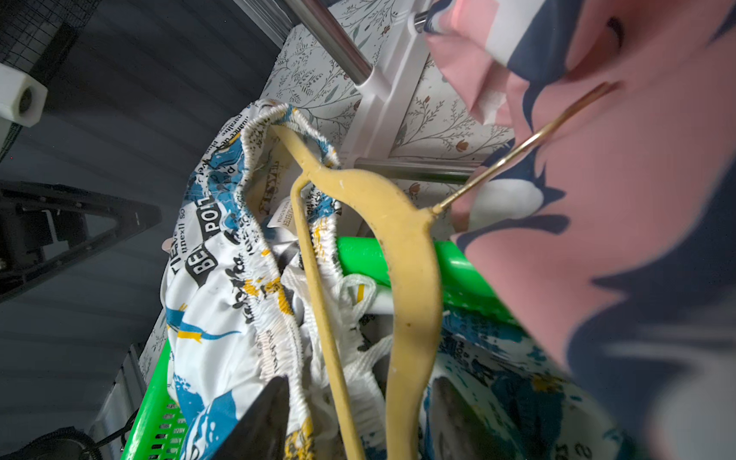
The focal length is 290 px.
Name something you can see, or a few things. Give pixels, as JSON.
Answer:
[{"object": "yellow hanger", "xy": [408, 251]}]

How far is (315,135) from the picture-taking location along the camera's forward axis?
186 millimetres

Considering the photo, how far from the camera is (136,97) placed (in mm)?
521

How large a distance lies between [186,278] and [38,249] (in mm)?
76

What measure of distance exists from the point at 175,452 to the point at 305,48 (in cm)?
58.8

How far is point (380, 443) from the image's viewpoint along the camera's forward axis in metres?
0.120

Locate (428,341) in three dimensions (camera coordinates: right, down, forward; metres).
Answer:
(0.022, 0.038, 0.107)

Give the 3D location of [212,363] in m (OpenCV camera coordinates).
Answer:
(-0.090, 0.072, 0.166)

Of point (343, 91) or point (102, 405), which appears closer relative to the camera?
point (343, 91)

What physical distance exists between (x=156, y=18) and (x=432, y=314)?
2.344 ft

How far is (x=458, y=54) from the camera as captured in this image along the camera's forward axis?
0.178 m

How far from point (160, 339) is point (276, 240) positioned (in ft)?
1.525

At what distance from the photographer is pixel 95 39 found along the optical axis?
0.476 m

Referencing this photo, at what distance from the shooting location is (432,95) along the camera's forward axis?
0.957 ft

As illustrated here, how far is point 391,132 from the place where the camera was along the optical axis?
0.963 feet

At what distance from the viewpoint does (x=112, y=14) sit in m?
0.487

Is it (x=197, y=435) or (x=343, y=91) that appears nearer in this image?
(x=197, y=435)
